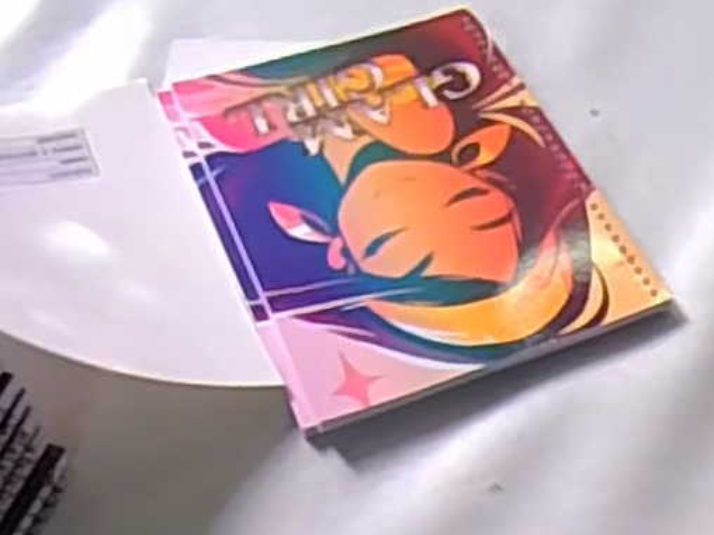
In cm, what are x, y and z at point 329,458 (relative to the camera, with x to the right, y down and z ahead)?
(-1.0, 6.9, 38.3)

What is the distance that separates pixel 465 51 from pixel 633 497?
235mm

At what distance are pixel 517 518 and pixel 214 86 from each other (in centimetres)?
24.7

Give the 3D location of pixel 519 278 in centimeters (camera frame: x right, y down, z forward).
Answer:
(6.4, 0.4, 41.7)

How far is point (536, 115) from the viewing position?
1.557ft

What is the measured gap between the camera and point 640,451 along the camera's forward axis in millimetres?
368

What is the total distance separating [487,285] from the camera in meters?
0.416

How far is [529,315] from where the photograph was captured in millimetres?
404

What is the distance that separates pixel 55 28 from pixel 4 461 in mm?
265

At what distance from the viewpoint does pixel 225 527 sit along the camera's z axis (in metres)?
0.372

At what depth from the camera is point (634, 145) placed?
476 mm

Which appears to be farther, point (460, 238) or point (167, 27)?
point (167, 27)

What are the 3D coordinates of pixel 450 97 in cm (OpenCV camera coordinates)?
(4.3, -7.6, 48.7)

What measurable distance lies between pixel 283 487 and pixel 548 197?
0.164 meters

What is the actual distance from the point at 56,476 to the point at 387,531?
0.116 metres

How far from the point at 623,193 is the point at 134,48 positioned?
0.807 feet

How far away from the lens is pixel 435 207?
0.443 metres

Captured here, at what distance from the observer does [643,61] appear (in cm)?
50.9

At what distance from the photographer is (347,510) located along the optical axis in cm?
37.0
